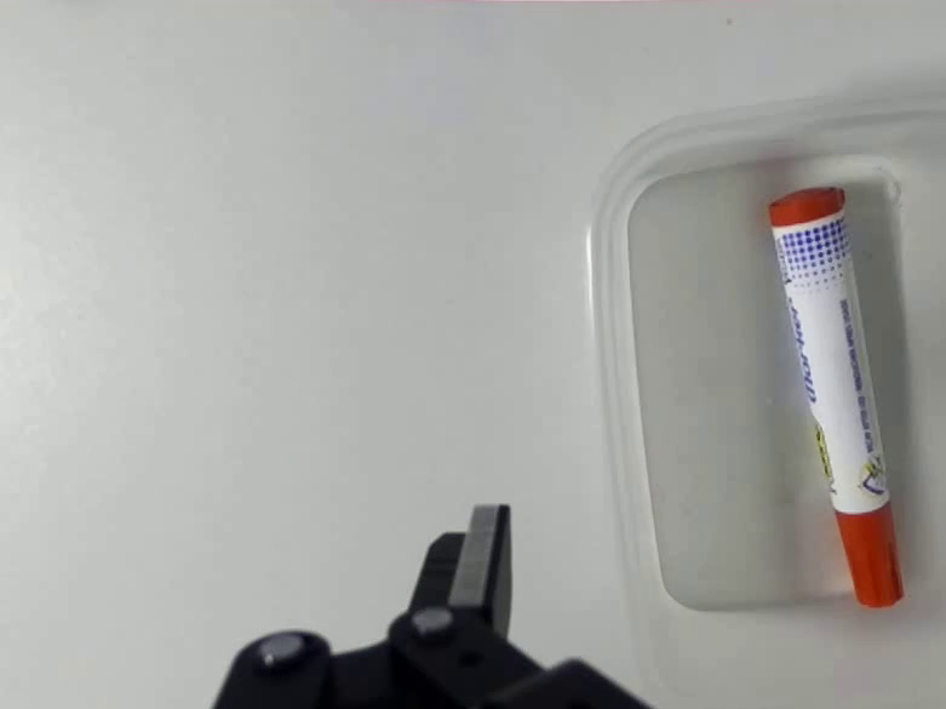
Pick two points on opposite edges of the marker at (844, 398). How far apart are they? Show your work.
Physical size ≈ 1.9 cm
Endpoints: (808, 404), (873, 394)
Size in pixels = √((873 - 808)² + (404 - 394)²) = 66 px
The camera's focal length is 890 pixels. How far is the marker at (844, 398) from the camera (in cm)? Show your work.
Distance = focal length · physical size / size in pixels = 890 · 1.9 / 66 = 25.6 cm
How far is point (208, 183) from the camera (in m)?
0.25
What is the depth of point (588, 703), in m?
0.09
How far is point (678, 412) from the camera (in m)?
0.28
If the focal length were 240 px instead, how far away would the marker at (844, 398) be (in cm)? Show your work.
Distance = focal length · physical size / size in pixels = 240 · 1.9 / 66 = 6.9 cm
